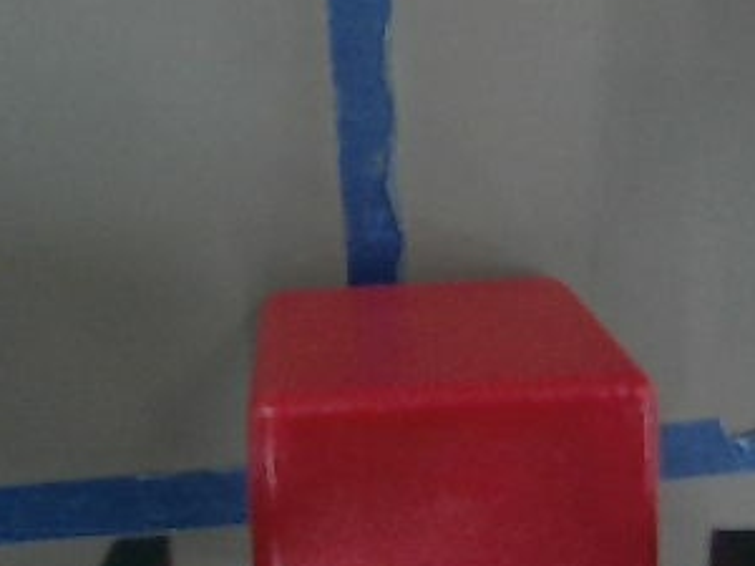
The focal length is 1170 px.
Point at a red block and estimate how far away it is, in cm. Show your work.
Location: (451, 469)
Opposite edges: (255, 530), (654, 512)
Size in pixels = sqrt((654 - 255)^2 + (530 - 512)^2) = 399 px
True size: about 4.8 cm
Depth = focal length * true size / size in pixels = 1170 * 4.8 / 399 = 14.1 cm
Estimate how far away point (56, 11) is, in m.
0.177
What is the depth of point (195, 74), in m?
0.179
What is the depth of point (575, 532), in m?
0.141
